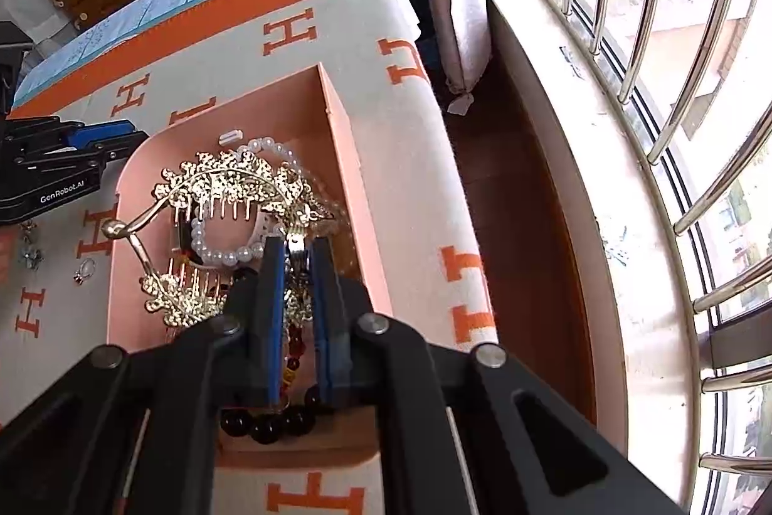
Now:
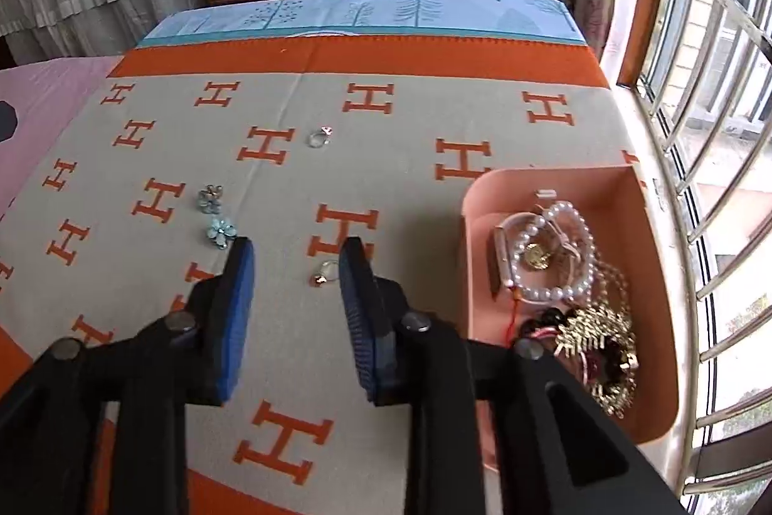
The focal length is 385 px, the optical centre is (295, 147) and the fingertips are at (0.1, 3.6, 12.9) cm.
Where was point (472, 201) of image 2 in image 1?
[127, 175]
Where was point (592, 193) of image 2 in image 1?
[295, 109]
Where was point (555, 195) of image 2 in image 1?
[240, 133]
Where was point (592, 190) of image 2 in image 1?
[293, 105]
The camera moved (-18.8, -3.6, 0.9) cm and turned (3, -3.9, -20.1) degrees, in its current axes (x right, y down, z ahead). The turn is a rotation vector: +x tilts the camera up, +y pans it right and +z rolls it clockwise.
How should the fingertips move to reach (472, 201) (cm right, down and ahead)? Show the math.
Same point in image 1: (127, 175)
Lens distortion: too large to triangulate
Estimated depth ≈ 21.9 cm
Right of the camera ≈ 11.0 cm
Down from the camera ≈ 3.3 cm
Offset = (right, down, depth) - fingertips = (11.0, 3.3, 21.9) - (0.1, 3.6, 12.9) = (10.9, -0.3, 9.0) cm
Would the fingertips close on that exact spot? no
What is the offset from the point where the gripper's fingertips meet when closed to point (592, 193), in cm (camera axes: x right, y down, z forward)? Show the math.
Same point in image 1: (295, 109)
Lens distortion: too large to triangulate
Estimated depth ≈ 20.6 cm
Right of the camera ≈ 20.6 cm
Down from the camera ≈ 3.2 cm
Offset = (right, down, depth) - fingertips = (20.6, 3.2, 20.6) - (0.1, 3.6, 12.9) = (20.5, -0.4, 7.7) cm
Would the fingertips close on that exact spot? no
